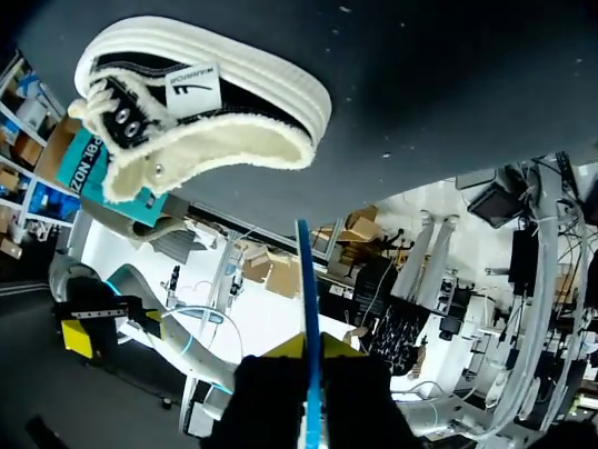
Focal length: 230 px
* **the spot at pixel <182, 206> to the small printed tag at <192, 85> straight line (feet):** 6.1
* **closer one (the spot at pixel <182, 206>, the shoe at <256, 71>):** shoe at <256, 71>
* **more distant: the spot at pixel <263, 305> or the small printed tag at <192, 85>:** spot at pixel <263, 305>
* **nearest to cam (the spot at pixel <150, 159>|the spot at pixel <429, 392>):** spot at pixel <150, 159>
* **the spot at pixel <498, 320> vs the spot at pixel <297, 130> nearer camera:** spot at pixel <297, 130>
* **the spot at pixel <464, 300> camera distance (feet):** 9.9
